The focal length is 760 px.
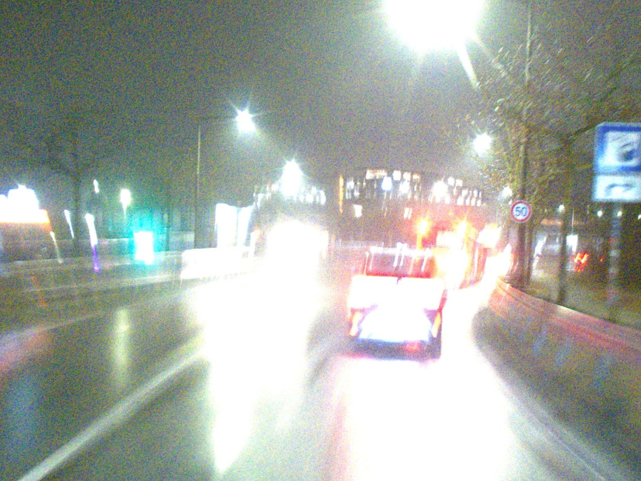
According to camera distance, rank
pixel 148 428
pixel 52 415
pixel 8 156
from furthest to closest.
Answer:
pixel 8 156 > pixel 52 415 > pixel 148 428

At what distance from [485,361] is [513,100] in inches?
202

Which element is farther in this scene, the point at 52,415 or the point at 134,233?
the point at 134,233

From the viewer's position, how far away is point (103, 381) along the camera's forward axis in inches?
357

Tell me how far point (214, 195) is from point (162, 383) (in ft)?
142

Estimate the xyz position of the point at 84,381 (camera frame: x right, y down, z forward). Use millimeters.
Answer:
(-2757, 1572, 8972)

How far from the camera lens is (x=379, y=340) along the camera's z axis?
12.4m

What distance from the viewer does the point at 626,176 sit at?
9334mm

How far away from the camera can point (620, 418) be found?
6.80 meters

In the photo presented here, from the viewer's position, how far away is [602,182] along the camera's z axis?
30.8 feet

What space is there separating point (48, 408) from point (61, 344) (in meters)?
4.71

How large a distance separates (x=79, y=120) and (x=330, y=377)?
19.3 meters

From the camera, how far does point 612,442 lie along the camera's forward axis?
6.01m

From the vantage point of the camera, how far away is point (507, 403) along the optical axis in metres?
8.30

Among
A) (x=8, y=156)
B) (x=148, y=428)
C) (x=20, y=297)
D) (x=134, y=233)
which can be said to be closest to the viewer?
(x=148, y=428)

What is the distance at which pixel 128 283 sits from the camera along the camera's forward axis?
88.5 feet

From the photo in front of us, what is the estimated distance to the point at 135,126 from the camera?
26061 mm

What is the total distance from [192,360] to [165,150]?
2928cm

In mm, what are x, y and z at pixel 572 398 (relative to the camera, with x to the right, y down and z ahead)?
(2628, 1564, 7778)

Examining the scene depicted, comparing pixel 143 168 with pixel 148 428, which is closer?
pixel 148 428

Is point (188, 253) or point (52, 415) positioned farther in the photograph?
point (188, 253)

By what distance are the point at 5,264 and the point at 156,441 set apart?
23389mm

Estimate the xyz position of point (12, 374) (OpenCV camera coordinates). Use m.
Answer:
(-3.76, 1.57, 9.43)
